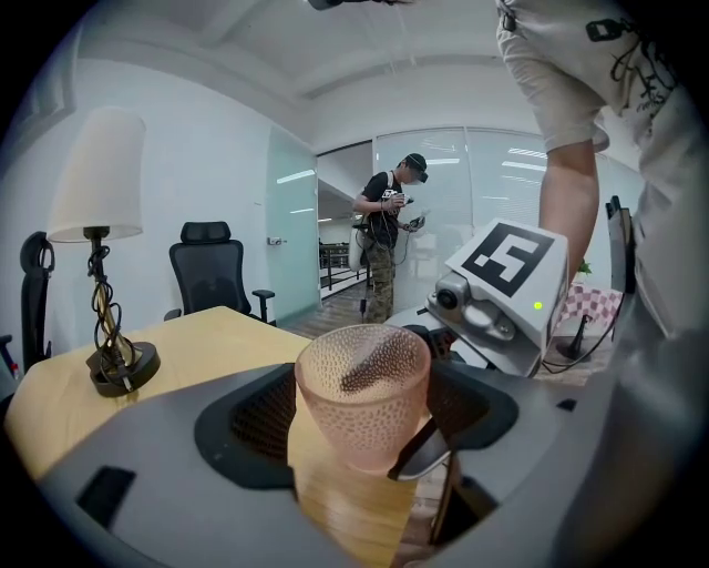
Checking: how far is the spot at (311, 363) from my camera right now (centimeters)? About 11.6cm
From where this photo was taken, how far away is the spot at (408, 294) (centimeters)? About 195.3cm
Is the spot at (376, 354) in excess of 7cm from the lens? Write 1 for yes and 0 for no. 1
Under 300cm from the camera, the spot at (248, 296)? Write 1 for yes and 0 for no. 1
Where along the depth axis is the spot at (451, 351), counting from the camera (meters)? About 0.107m
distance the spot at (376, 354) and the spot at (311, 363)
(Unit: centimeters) About 5.0cm
